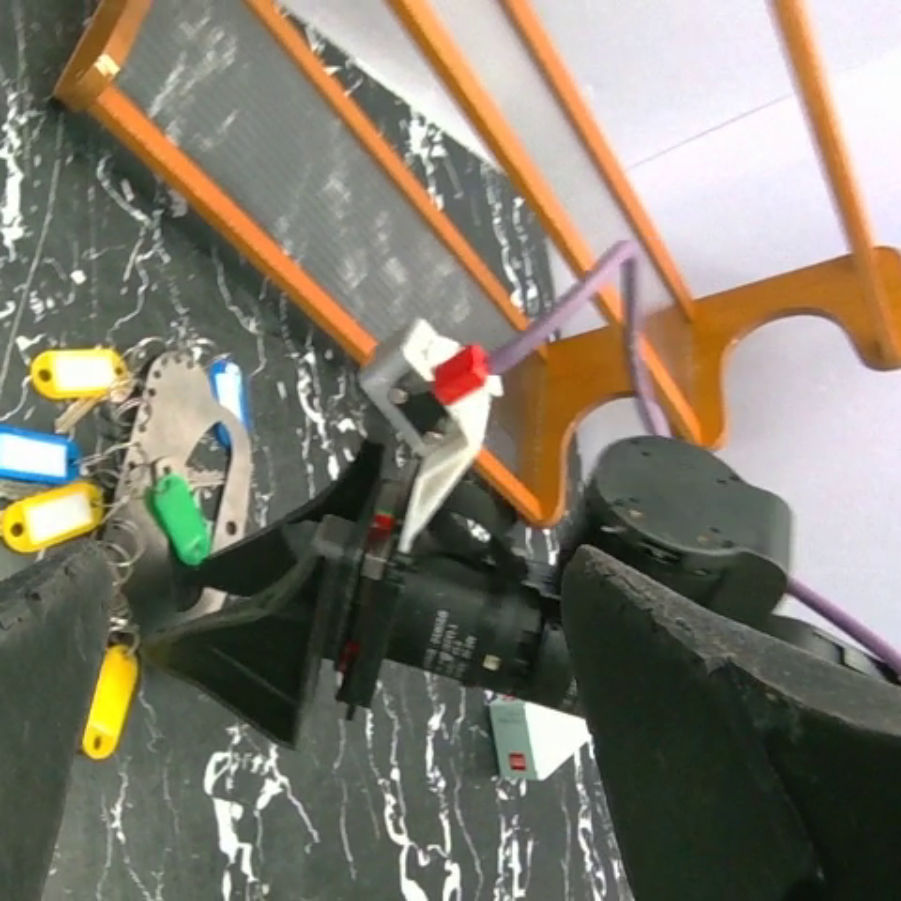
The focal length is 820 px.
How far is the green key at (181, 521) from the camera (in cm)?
42.4
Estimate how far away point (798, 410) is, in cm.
76.5
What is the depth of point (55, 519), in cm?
34.5
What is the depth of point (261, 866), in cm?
40.3
